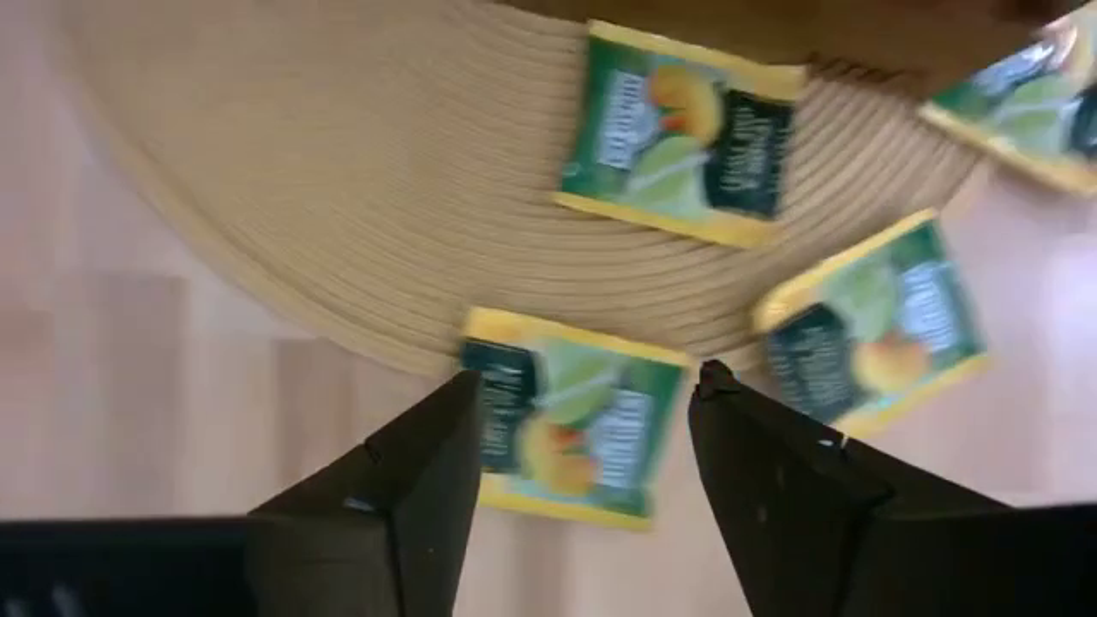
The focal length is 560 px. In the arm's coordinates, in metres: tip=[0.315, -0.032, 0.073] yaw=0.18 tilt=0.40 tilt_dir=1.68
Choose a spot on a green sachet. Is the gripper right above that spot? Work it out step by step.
Green sachet: pixel (566, 434)
Where the gripper would land: (569, 368)
Offset right in the image ≈ -0.001 m
Offset up in the image ≈ -0.021 m
Image right, in the arm's axes = (cos(yaw), sin(yaw)) = (cos(0.18), sin(0.18)) = (0.984, 0.179)
Image up, in the arm's axes = (-sin(yaw), cos(yaw)) = (-0.179, 0.984)
Move = offset right · image right + offset up · image up = -0.001 · (0.984, 0.179) + (-0.021) · (-0.179, 0.984) = (0.003, -0.021) m
Goal = tip + move = (0.315, -0.032) + (0.003, -0.021) = (0.318, -0.053) m
Distance to move = √(0.003² + (-0.021)²) = 0.021 m
Lined up (within 0.02 m)? 0.021 ≥ 0.02, so no
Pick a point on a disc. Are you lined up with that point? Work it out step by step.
Disc: pixel (309, 189)
Where the gripper would land: (569, 368)
Offset right in the image ≈ -0.087 m
Offset up in the image ≈ 0.059 m
Image right, in the arm's axes = (cos(yaw), sin(yaw)) = (cos(0.18), sin(0.18)) = (0.984, 0.179)
Image up, in the arm's axes = (-sin(yaw), cos(yaw)) = (-0.179, 0.984)
Move = offset right · image right + offset up · image up = -0.087 · (0.984, 0.179) + 0.059 · (-0.179, 0.984) = (-0.096, 0.042) m
Goal = tip + move = (0.315, -0.032) + (-0.096, 0.042) = (0.219, 0.010) m
Distance to move = √((-0.096)² + 0.042²) = 0.105 m
Lined up (within 0.02 m)? 0.105 ≥ 0.02, so no
